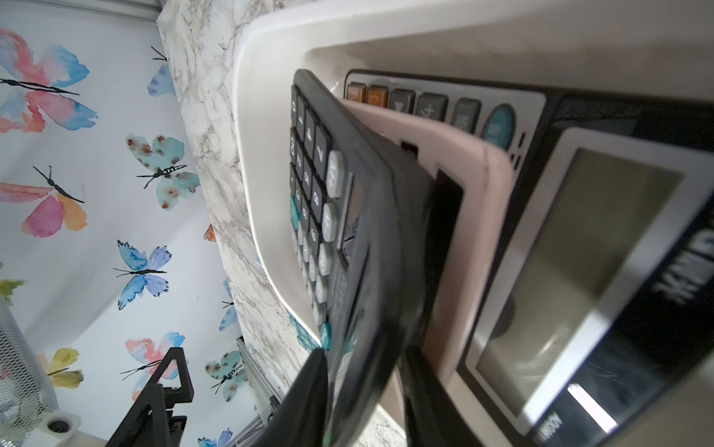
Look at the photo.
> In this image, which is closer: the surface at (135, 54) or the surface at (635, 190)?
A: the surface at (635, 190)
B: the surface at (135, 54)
A: the surface at (635, 190)
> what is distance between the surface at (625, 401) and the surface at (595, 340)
0.017 m
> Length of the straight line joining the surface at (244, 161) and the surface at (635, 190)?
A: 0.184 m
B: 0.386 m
A: 0.184 m
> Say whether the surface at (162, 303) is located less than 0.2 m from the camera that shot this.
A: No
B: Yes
A: No
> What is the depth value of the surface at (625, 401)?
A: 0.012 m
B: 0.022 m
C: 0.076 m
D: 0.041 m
C: 0.076 m
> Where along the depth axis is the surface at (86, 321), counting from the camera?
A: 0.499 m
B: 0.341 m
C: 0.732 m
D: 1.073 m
A: 0.499 m
